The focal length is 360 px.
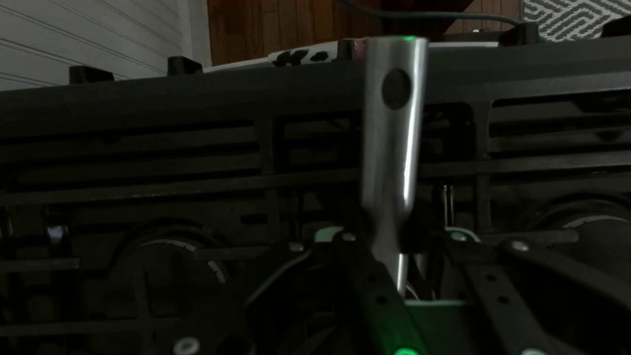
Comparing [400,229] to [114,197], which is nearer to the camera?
[400,229]

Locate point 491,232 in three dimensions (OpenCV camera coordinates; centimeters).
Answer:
(11.8, 3.6, 24.7)

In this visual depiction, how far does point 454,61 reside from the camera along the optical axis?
0.236 metres

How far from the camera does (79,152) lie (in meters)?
0.280

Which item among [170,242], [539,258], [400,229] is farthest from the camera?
[170,242]

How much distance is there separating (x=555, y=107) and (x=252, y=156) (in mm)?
219

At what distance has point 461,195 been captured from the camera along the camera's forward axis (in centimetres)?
27.4

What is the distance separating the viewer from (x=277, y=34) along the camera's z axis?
122.3 centimetres

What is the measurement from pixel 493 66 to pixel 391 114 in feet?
0.440

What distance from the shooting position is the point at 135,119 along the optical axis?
0.260 meters

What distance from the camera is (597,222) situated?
278 millimetres

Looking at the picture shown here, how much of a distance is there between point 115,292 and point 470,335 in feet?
1.019

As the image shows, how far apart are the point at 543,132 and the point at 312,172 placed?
17.2 cm

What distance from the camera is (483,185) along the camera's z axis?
0.245 meters

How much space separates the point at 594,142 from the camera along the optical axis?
262 mm

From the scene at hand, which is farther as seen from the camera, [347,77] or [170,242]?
[170,242]

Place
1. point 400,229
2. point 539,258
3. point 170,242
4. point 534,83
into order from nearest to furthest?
1. point 539,258
2. point 400,229
3. point 534,83
4. point 170,242

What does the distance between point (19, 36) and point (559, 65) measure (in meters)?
0.720

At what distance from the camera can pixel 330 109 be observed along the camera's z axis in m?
0.244

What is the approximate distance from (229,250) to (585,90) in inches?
10.33

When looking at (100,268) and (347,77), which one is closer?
(347,77)

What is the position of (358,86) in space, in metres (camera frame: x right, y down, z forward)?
(0.027, -0.062, 0.241)

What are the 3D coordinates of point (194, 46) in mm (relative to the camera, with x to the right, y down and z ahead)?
(-392, -423, 1150)
